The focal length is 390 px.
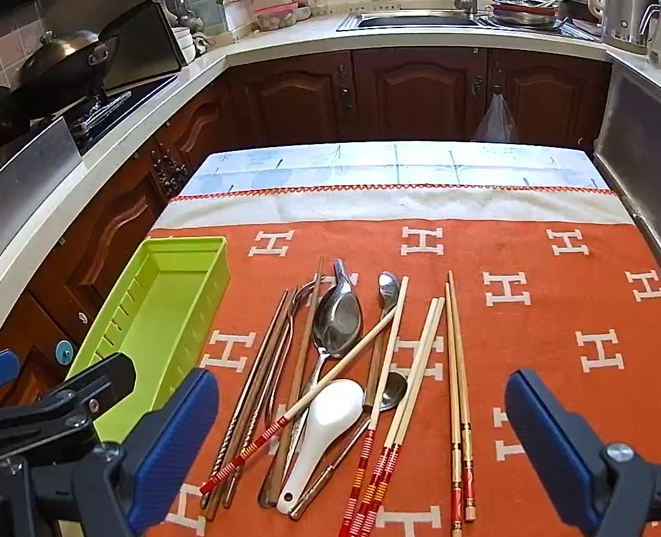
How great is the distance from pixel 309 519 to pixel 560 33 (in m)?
1.275

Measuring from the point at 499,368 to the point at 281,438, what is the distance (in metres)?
0.187

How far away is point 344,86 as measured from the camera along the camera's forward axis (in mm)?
956

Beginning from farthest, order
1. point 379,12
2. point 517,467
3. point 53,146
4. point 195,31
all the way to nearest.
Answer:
point 379,12 > point 195,31 > point 53,146 > point 517,467

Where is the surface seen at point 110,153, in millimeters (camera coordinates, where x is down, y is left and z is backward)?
(-188, 368, -539)

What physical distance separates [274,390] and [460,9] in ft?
4.513

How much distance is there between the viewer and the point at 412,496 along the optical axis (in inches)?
9.16

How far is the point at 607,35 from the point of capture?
74.8 centimetres

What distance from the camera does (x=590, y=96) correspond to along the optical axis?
82.9cm

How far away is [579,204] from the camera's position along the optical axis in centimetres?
42.2

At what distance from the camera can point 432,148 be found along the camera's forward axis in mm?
567

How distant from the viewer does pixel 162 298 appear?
0.409 m

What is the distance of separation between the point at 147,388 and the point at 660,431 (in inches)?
18.47

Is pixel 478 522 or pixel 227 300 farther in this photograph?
pixel 227 300

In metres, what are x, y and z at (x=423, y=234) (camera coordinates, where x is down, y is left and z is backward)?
(-0.038, -0.104, -0.420)

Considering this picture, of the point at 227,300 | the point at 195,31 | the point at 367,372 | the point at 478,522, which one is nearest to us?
the point at 478,522

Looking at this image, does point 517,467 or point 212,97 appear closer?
point 517,467

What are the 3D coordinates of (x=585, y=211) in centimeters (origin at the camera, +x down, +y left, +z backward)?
(-7.4, -32.8, -41.1)

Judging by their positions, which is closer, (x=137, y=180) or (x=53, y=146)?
(x=53, y=146)

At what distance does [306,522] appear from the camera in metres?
0.230

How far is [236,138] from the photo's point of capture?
1065 mm

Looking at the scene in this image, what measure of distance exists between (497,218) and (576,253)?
106 mm

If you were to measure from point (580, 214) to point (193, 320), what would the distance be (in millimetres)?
465
